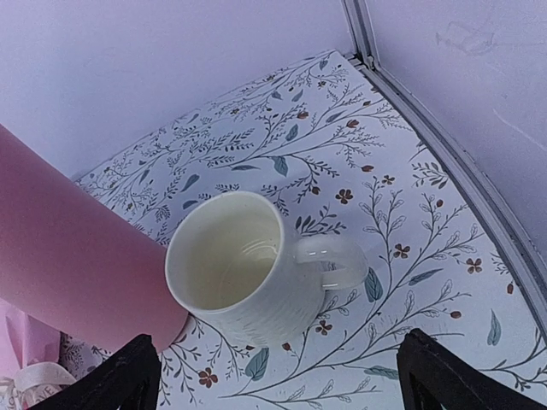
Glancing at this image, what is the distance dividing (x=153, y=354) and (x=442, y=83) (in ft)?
1.215

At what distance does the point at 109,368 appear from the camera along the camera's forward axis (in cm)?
6.6

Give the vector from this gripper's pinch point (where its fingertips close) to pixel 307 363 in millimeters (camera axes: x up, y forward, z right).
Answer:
(-68, 102, 23)

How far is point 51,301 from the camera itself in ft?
0.485

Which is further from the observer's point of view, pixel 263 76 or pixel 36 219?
pixel 263 76

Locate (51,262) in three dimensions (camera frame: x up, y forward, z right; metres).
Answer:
(-0.037, 0.142, -0.139)

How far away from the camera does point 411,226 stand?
0.227 m

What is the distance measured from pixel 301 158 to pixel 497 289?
238 millimetres

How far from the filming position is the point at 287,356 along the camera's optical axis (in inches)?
8.02

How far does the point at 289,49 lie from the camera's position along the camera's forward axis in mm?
452

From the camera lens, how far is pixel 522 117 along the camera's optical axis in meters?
0.174

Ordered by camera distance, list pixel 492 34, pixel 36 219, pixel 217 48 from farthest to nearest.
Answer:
1. pixel 217 48
2. pixel 492 34
3. pixel 36 219

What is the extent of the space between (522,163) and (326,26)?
378 millimetres

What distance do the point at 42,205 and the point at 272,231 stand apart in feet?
0.550

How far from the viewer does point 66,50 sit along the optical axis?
36.2 cm

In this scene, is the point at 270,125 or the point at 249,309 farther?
the point at 270,125

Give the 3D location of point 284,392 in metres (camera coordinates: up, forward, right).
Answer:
(-0.142, 0.187, 0.007)

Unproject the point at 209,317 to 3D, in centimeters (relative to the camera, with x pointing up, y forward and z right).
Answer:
(-6.7, 15.9, -3.8)

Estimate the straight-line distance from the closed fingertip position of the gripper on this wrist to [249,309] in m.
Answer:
0.066

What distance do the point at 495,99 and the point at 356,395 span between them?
0.901ft

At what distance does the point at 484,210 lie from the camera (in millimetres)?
228

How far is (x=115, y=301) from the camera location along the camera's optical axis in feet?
0.599

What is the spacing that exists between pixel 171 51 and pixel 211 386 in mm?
472

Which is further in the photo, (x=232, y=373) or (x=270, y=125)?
(x=270, y=125)

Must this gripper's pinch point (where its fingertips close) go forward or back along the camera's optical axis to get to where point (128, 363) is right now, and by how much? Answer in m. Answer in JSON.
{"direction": "back", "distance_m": 0.019}

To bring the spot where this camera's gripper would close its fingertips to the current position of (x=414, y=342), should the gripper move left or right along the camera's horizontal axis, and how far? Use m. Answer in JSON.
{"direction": "right", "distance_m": 0.048}

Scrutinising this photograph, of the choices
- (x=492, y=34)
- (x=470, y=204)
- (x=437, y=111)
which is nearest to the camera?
(x=492, y=34)
